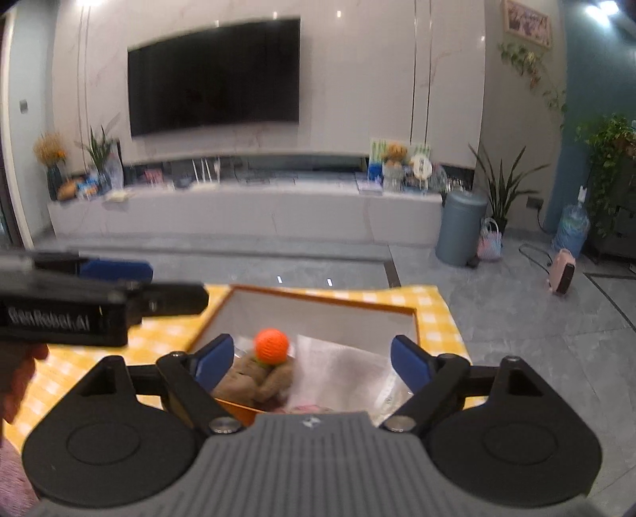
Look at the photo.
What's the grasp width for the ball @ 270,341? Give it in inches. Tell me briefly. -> Width-wise, the ball @ 270,341 comes in at 1.5 inches.
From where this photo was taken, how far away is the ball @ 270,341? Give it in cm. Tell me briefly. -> The estimated depth of the ball @ 270,341 from the camera is 32.9 centimetres.
